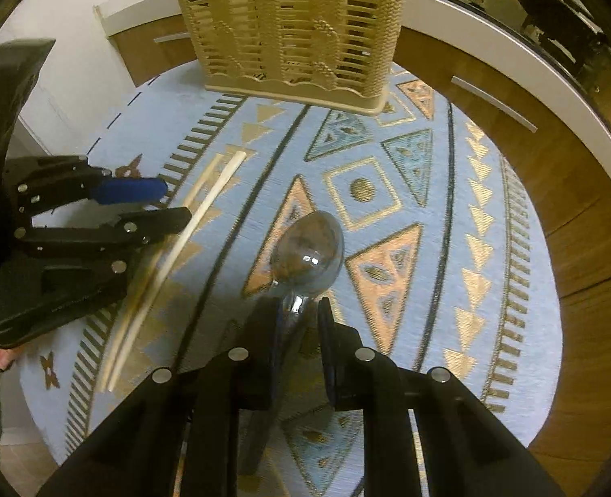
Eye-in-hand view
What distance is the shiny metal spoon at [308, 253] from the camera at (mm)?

approximately 131mm

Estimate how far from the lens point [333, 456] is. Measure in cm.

approximately 10.5cm

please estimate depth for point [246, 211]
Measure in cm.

approximately 15.8cm

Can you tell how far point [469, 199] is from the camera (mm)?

approximately 161mm

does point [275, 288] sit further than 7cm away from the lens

yep

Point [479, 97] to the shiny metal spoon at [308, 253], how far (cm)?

approximately 31.2cm

